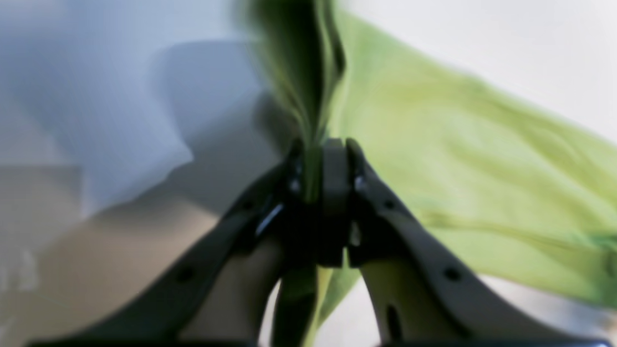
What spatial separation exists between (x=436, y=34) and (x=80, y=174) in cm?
23.3

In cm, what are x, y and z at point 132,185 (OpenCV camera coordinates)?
(-9.9, 0.7, 17.3)

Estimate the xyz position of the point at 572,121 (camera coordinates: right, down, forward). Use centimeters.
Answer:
(20.8, -4.1, 22.6)

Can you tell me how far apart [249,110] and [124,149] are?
0.071 meters

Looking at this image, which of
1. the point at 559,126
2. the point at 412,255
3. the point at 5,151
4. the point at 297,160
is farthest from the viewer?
the point at 559,126

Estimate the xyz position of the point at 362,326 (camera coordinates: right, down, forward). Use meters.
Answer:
(0.039, 0.111, 0.214)

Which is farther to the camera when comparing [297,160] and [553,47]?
[553,47]

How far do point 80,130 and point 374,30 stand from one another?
0.178 m

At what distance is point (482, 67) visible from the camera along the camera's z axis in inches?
8.35

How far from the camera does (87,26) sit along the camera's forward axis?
0.160m

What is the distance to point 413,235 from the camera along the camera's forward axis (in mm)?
72

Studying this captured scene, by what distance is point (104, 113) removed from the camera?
166 millimetres

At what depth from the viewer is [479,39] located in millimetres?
210

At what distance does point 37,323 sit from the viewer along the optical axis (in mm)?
171

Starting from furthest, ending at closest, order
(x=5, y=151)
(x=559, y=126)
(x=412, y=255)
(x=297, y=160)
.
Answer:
(x=559, y=126), (x=5, y=151), (x=297, y=160), (x=412, y=255)

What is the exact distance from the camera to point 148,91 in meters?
0.169

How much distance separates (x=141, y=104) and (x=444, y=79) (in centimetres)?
18.6

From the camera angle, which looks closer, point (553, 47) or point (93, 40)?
point (93, 40)

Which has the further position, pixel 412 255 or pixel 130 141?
pixel 130 141

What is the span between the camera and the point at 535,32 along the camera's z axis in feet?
0.719

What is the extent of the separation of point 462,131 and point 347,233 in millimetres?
145

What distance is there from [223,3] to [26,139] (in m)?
0.125

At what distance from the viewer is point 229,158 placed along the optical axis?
18.2cm
